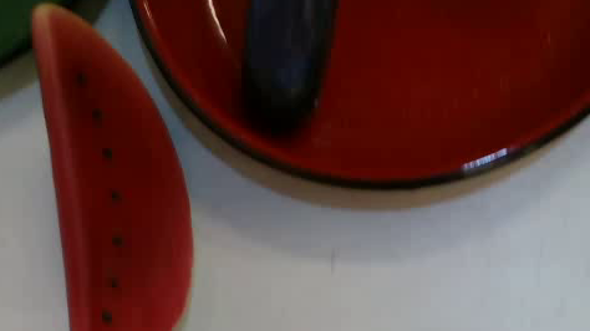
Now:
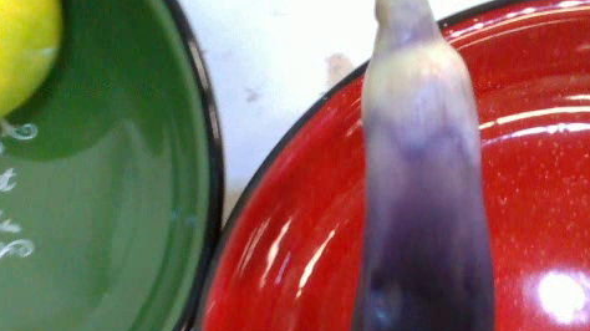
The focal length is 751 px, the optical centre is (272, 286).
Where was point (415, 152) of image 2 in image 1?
out of view
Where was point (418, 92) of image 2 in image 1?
out of view
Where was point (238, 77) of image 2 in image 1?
out of view
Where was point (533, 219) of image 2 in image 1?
out of view
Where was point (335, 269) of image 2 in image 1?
out of view
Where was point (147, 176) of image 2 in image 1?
out of view
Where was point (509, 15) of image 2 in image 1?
out of view
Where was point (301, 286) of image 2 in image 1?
out of view
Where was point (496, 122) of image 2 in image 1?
out of view
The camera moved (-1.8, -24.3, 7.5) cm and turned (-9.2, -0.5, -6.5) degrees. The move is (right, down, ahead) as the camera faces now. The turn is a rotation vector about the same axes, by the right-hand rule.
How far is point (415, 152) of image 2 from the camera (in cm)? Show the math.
Same point in image 1: out of view, so can't triangulate
Depth by eye ≈ 14.0 cm
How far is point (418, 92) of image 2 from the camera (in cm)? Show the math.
Same point in image 1: out of view, so can't triangulate
Depth by eye ≈ 13.7 cm
